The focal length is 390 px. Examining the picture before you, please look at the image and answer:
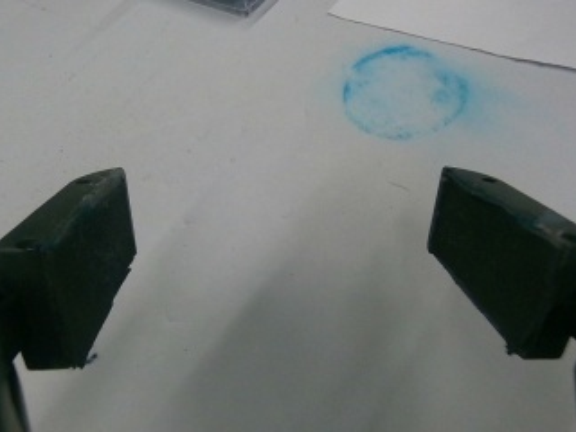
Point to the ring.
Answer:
(405, 89)

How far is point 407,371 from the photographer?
0.107 m

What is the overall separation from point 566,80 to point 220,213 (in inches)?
5.17

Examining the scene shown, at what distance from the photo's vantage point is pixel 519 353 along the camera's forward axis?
3.07 inches

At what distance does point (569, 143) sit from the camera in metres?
0.131

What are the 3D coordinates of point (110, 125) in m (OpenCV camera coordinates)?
(-0.083, -0.043, 0.178)

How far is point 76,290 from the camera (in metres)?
0.072

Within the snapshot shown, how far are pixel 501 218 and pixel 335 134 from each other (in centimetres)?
8.2

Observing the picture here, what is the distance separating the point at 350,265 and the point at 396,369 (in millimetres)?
33

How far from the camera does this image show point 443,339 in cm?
11.0

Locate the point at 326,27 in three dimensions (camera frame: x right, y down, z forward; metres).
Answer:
(0.018, -0.087, 0.182)

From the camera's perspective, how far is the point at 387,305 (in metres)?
0.117

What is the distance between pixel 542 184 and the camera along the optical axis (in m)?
0.126

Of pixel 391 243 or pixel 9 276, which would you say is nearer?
pixel 9 276

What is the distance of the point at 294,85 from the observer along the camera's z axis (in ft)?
0.549

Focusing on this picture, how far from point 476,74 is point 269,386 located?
5.27 inches

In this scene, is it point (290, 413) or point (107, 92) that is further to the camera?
point (107, 92)

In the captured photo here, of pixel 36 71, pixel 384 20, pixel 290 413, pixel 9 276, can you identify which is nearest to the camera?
pixel 9 276
